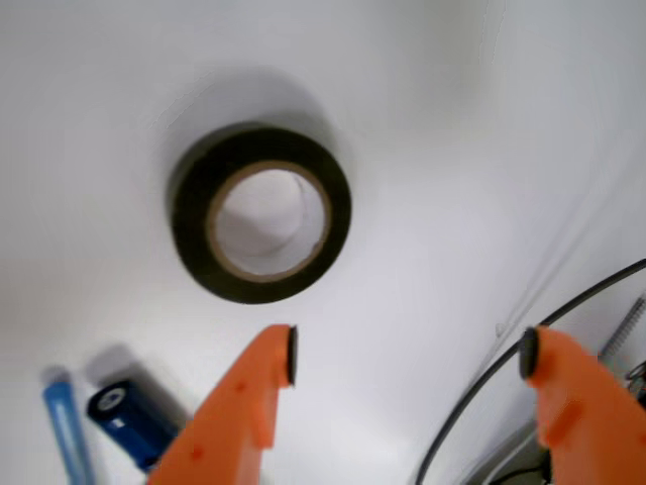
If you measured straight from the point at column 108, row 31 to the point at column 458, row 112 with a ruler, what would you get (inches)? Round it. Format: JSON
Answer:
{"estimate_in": 5}
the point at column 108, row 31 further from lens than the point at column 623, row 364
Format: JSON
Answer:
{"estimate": false}
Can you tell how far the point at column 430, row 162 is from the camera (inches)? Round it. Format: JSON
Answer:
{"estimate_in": 6}
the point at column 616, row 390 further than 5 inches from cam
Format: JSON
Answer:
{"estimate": false}
